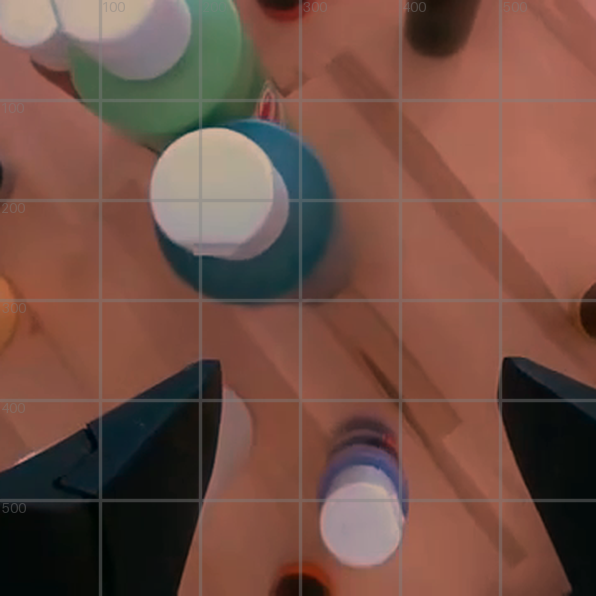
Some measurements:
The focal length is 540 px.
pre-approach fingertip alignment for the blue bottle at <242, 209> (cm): 2.7 to the left and 3.2 up
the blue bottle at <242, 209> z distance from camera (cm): 11.2
